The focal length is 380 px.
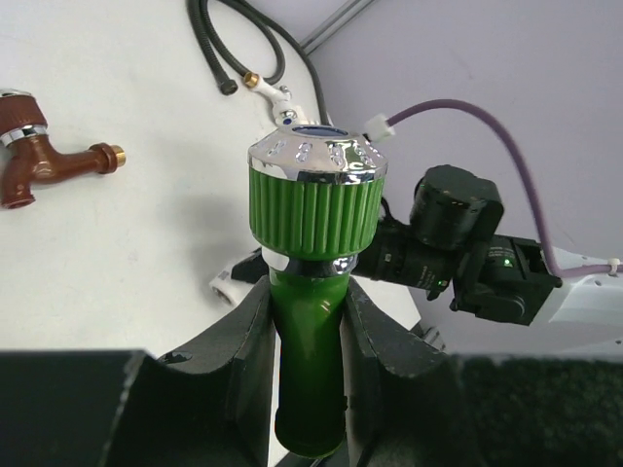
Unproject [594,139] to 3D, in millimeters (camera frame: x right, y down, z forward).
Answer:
(491, -175, 661)

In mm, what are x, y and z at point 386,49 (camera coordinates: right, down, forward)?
(159, -415, 827)

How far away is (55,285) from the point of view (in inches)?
10.91

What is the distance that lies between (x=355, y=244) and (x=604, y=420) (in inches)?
3.01

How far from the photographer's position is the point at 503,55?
71.6 cm

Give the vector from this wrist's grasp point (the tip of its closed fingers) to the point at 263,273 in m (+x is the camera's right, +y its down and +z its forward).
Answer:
(-0.046, 0.015, 0.211)

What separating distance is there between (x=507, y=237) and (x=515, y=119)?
450mm

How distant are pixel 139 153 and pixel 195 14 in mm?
313

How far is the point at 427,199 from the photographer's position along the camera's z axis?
1.041 ft

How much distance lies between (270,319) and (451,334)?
80.5 centimetres

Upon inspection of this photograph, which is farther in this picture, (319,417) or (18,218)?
(18,218)

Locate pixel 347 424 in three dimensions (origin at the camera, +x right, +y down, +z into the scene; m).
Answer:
(0.010, 0.054, 0.111)

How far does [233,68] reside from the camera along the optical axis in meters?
0.61

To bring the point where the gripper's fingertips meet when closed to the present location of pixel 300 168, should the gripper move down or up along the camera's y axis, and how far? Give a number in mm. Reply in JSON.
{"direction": "up", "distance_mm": 34}

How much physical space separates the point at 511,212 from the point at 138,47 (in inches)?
26.97

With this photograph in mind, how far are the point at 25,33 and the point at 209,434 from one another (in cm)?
43.4

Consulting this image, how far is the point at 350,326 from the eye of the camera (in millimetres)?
100

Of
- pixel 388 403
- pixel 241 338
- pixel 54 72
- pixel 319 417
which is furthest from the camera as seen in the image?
pixel 54 72

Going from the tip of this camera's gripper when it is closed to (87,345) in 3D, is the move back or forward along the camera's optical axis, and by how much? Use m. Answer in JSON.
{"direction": "forward", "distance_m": 0.130}

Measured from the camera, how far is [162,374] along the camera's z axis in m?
0.04

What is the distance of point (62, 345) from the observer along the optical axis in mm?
267

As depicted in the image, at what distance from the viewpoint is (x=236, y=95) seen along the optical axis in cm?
58.4

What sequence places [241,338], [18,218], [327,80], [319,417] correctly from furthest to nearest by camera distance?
[327,80]
[18,218]
[319,417]
[241,338]

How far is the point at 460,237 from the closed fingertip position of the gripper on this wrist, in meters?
0.22

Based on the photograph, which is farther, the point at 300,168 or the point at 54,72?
the point at 54,72

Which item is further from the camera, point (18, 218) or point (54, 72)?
point (54, 72)

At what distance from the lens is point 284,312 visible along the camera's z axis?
0.12 meters
